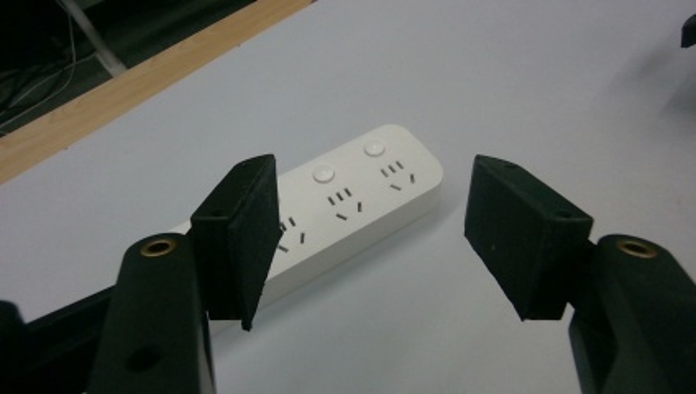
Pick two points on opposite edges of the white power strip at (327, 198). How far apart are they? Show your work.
Physical size ≈ 7.2 cm
Edges: (307, 162), (358, 250)
Size in pixels = √((358 - 307)² + (250 - 162)²) = 102 px
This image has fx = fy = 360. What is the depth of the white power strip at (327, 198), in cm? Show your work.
Depth = focal length × physical size / size in pixels = 360 × 7.2 / 102 = 25.4 cm
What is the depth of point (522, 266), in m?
0.08
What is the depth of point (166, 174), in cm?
30.4
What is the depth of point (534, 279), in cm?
8.0
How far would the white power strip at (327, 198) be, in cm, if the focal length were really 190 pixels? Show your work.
Depth = focal length × physical size / size in pixels = 190 × 7.2 / 102 = 13.4 cm
